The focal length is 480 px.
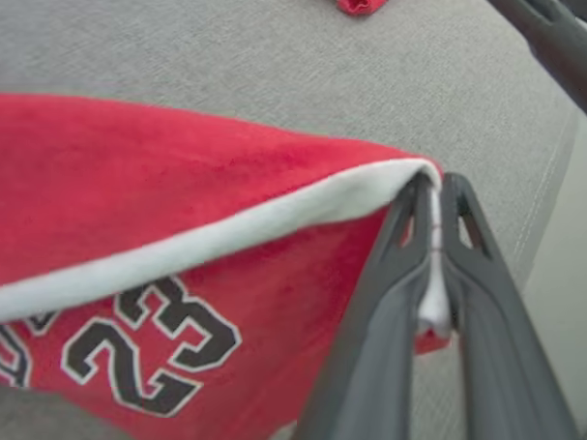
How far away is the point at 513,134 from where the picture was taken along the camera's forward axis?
0.317 m

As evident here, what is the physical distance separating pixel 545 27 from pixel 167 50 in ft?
0.685

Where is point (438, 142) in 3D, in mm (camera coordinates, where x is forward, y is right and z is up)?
(287, 91, 49)

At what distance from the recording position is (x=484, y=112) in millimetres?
320

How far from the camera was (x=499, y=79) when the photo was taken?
35.0 centimetres

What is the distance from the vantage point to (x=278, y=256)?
0.361 feet

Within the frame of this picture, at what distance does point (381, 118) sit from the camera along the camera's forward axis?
0.284 metres

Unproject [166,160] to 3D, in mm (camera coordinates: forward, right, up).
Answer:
(106, -25, 13)

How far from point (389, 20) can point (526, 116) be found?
0.433 feet

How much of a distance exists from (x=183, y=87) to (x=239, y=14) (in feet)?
0.255

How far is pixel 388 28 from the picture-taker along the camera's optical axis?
0.338 metres

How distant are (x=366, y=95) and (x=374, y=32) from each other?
0.070 m

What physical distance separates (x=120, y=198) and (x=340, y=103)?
0.644 ft

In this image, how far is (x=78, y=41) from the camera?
0.853 feet

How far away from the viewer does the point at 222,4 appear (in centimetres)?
30.4

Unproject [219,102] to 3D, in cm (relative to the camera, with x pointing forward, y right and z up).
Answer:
(25.8, -3.8, 6.2)

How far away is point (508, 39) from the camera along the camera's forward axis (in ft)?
1.287

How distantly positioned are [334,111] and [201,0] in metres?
0.110
